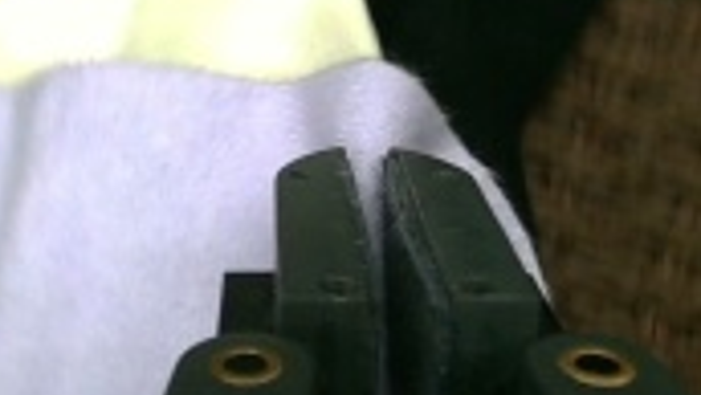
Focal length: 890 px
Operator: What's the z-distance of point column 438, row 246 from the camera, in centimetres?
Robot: 8.5 cm
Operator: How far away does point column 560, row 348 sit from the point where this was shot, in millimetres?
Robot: 74 mm
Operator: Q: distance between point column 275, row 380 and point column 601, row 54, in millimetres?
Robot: 140 mm
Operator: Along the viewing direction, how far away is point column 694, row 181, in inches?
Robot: 7.0 in
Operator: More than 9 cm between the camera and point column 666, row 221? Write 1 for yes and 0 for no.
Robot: 1
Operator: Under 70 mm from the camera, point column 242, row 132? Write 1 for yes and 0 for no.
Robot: 0
